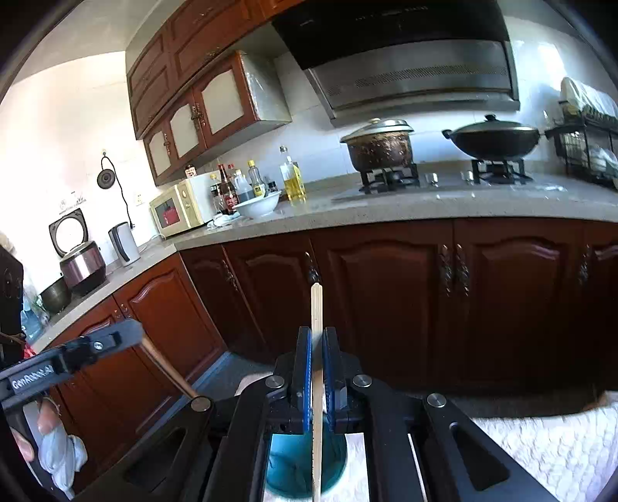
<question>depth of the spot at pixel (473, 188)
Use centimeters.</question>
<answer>approx. 46.0 centimeters</answer>
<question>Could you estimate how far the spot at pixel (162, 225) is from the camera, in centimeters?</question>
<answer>approx. 135.0 centimeters</answer>
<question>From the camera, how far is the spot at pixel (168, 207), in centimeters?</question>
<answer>approx. 124.5 centimeters</answer>
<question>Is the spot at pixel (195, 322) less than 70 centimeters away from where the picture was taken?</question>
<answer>no</answer>
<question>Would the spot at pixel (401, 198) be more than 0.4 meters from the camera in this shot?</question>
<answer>yes</answer>
